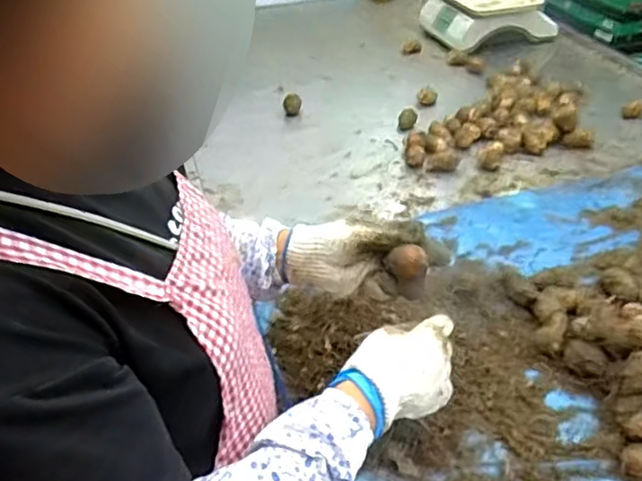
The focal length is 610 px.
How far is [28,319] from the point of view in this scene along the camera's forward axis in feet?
1.062

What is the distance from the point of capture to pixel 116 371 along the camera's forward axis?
379 millimetres

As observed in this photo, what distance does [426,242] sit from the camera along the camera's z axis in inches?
25.05

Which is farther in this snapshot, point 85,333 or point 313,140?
point 313,140

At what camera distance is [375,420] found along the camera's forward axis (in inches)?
20.90

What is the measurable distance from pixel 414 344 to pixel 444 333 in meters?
0.037

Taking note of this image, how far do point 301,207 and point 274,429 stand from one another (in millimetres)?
573

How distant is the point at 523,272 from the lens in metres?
0.882

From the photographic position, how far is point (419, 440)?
0.668 meters

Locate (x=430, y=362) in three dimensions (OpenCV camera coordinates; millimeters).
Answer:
(100, 112, 559)

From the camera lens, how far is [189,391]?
0.435 m

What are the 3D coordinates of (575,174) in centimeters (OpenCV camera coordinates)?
(45.3, -11.8, 109.6)

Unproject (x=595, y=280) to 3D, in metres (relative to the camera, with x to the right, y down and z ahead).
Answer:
(0.386, 0.056, 0.862)

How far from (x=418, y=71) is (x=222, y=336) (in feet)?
3.829

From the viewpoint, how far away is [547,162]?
3.683ft

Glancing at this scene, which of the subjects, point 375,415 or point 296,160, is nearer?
point 375,415

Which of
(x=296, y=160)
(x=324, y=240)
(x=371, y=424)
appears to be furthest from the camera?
(x=296, y=160)

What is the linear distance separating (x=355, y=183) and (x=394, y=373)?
601 millimetres

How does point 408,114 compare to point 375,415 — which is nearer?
point 375,415

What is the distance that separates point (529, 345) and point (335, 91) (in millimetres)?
827

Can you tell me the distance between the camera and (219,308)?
1.577 ft

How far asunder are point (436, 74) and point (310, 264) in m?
0.953

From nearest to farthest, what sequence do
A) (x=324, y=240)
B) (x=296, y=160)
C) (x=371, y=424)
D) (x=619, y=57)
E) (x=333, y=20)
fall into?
(x=371, y=424) → (x=324, y=240) → (x=296, y=160) → (x=619, y=57) → (x=333, y=20)
